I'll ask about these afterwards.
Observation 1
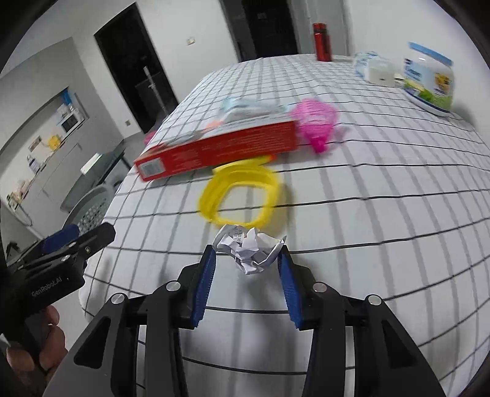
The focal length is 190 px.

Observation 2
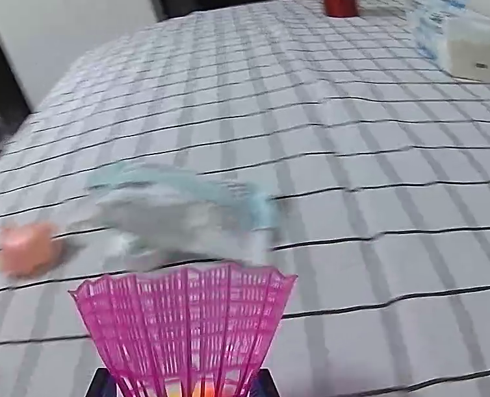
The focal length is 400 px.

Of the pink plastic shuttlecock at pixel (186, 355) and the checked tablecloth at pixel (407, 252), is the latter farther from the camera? yep
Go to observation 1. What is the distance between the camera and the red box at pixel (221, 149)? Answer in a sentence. Judging by eye, the red box at pixel (221, 149) is 20.2 cm from the camera.
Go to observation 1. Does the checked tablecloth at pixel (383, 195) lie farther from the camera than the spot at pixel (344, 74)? nope
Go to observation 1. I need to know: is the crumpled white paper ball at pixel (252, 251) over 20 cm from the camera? nope
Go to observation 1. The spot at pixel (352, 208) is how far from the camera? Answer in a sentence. The camera sees the spot at pixel (352, 208) at a depth of 15.1 cm.
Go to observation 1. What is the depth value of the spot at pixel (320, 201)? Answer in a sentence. Seen from the camera, the spot at pixel (320, 201) lies at a depth of 16.5 cm.
